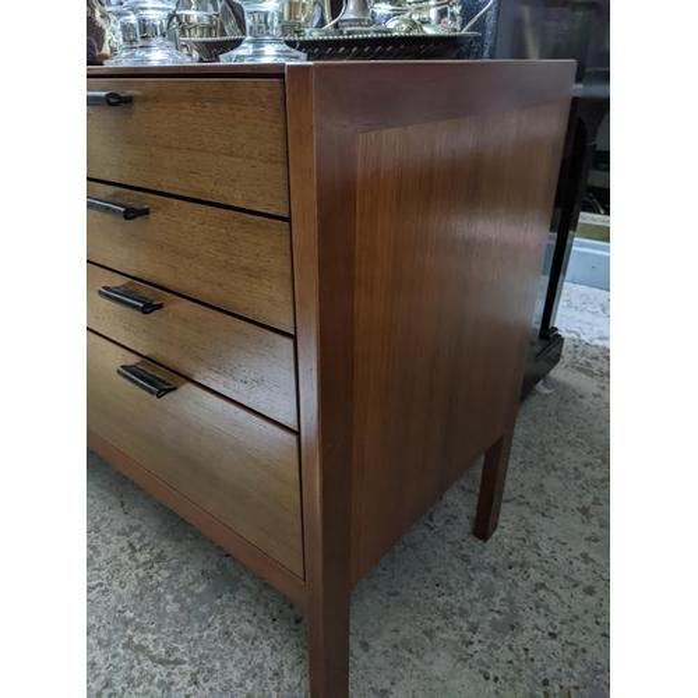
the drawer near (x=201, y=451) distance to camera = 46 inches.
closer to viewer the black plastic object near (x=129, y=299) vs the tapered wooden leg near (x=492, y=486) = The black plastic object.
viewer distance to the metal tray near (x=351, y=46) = 44 inches.
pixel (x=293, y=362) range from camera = 38 inches.
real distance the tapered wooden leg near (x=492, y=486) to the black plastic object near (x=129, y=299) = 27 inches.
